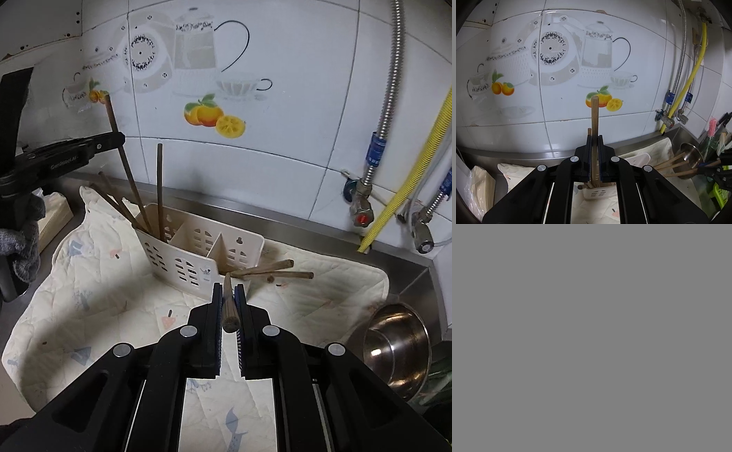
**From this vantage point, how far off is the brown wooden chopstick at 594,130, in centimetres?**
11.1

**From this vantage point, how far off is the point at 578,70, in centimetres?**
20.1

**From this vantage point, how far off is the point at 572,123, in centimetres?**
26.0

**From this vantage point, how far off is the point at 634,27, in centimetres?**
17.9

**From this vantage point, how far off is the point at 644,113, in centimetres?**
32.5

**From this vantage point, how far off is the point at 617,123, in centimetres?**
30.9

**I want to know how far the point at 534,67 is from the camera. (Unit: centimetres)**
16.9

